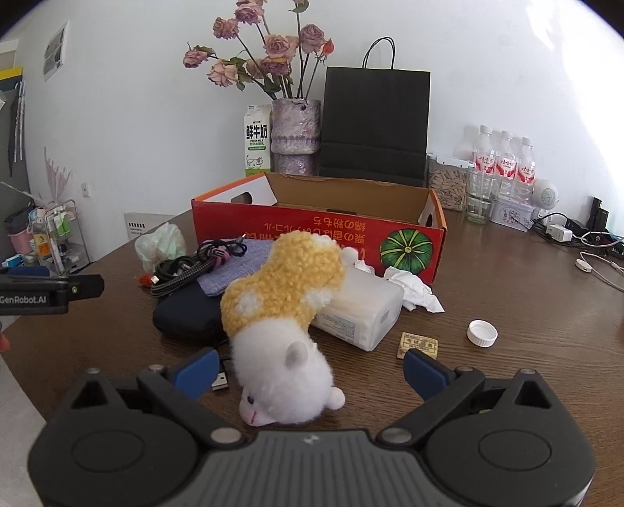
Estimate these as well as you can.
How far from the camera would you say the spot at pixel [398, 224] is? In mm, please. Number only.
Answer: 295
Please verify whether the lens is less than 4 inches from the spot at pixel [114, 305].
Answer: Nope.
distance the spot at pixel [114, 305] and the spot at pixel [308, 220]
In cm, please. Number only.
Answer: 25
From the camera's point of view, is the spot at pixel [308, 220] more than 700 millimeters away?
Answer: Nope.
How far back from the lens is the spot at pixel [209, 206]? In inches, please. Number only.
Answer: 14
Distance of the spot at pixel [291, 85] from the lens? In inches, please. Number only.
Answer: 24
